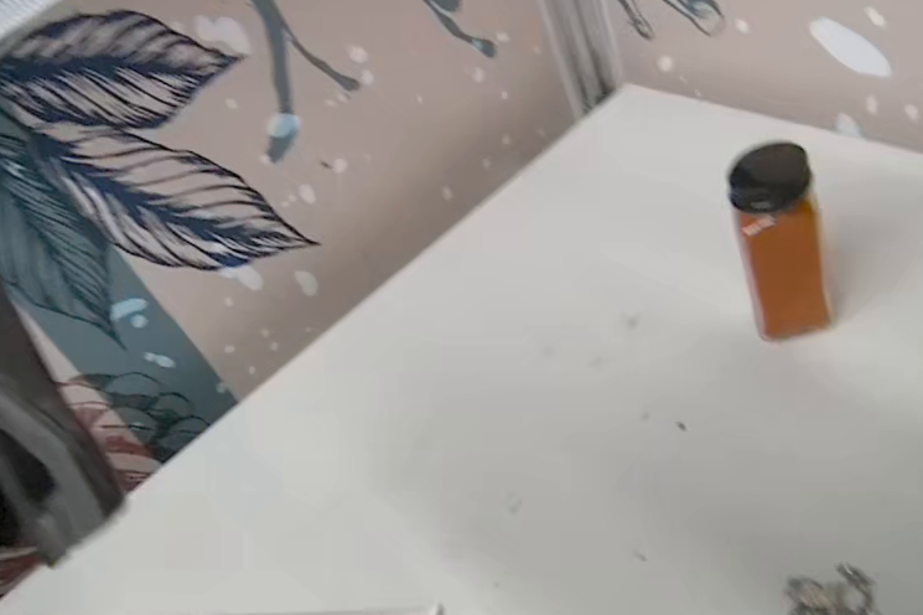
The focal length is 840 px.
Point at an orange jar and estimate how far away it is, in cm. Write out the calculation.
Location: (777, 218)
Edges: (761, 147), (803, 333)
Size in the image = √((803 - 761)² + (333 - 147)²) = 191 px
Physical size ≈ 10.8 cm
Depth = focal length · physical size / size in the image = 840 · 10.8 / 191 = 47.5 cm
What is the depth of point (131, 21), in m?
0.623
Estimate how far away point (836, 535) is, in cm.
42.0
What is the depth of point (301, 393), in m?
0.685
